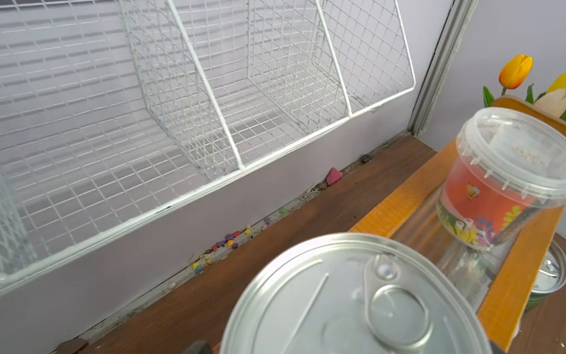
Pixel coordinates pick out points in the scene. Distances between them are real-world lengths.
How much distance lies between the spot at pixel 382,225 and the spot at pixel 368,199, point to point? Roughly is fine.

0.42 m

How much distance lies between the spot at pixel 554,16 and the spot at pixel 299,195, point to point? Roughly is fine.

0.59 m

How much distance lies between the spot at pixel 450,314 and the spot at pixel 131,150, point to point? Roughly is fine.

0.36 m

